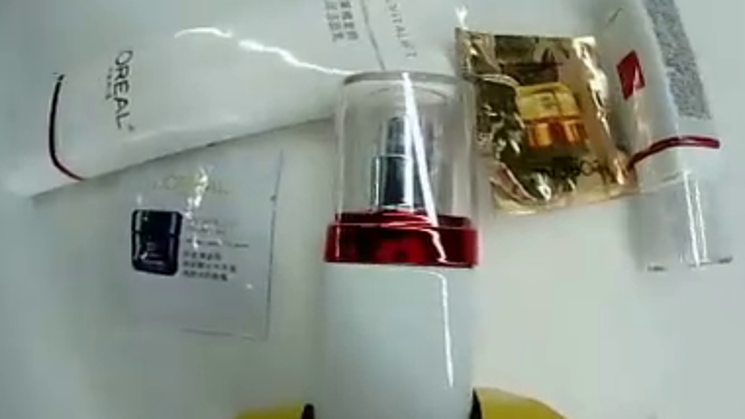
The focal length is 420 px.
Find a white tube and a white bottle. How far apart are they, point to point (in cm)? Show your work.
White tube: at (265, 69), depth ≈ 12.3 cm
White bottle: at (391, 390), depth ≈ 8.6 cm
Offset across the image ≈ 9.5 cm
Depth offset = 12.3 − 8.6 = 3.7 cm
Total distance = √(offset across the image² + depth offset²) = √(9.5² + 3.7²) = 10.2 cm
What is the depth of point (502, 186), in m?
0.13
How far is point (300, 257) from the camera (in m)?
0.13
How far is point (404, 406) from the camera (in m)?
0.09
